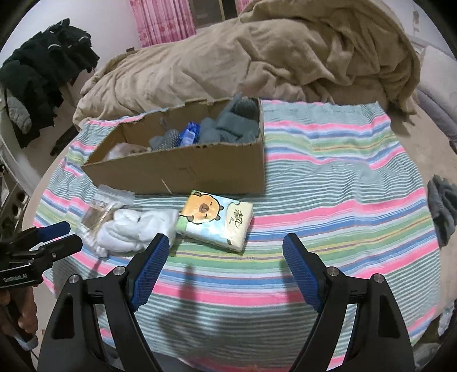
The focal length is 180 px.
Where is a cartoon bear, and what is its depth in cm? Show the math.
Position in the image: (202, 208)
Opposite edges: (195, 224), (211, 195)
Span in pixels = sqrt((211 - 195)^2 + (224 - 195)^2) = 33 px
Actual span: about 3.1 cm
Depth = focal length * actual span / span in pixels = 180 * 3.1 / 33 = 16.9 cm
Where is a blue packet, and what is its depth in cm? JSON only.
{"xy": [189, 136], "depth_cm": 20.7}
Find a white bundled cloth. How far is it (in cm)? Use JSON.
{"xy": [130, 230], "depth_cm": 15.2}
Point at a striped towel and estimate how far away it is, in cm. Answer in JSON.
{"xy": [343, 185], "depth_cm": 17.7}
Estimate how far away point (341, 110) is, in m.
0.27
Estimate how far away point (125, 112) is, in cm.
44.0
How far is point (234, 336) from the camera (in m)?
0.11
